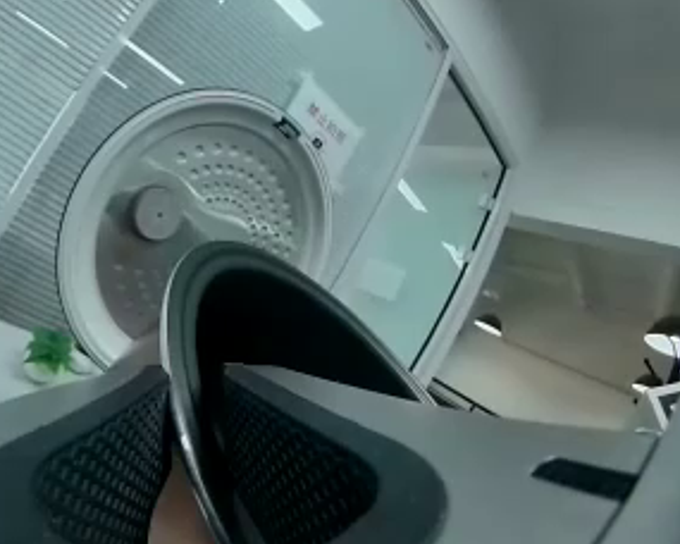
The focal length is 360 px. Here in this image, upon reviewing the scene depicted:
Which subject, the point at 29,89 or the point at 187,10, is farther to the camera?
the point at 187,10

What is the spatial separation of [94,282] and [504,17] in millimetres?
2455

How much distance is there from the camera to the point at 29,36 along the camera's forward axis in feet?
1.653

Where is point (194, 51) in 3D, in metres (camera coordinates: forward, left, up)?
(0.810, 0.362, 0.604)

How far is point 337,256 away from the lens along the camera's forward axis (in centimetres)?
141.7

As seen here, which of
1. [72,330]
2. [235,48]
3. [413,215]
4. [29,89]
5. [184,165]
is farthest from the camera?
[413,215]

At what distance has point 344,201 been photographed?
4.454ft

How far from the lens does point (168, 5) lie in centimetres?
71.4

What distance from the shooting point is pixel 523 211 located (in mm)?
2288

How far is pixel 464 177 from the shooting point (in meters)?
2.005

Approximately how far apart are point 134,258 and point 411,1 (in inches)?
63.85

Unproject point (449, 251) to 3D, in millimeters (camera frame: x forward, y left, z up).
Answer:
(2087, -596, 98)

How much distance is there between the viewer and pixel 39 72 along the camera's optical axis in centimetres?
55.3

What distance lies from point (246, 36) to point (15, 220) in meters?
0.849

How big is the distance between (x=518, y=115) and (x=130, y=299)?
2.454 metres

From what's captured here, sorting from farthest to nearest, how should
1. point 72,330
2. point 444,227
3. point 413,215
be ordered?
point 444,227 → point 413,215 → point 72,330

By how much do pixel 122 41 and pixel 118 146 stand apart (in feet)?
2.552

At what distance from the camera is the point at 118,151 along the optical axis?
0.196m

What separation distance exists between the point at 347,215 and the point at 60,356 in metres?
1.095

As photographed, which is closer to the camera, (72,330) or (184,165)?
(72,330)

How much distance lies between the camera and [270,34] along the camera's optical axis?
0.954m

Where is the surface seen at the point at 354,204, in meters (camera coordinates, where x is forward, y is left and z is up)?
(1.394, -0.059, 0.251)

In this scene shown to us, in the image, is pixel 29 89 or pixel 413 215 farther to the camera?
pixel 413 215
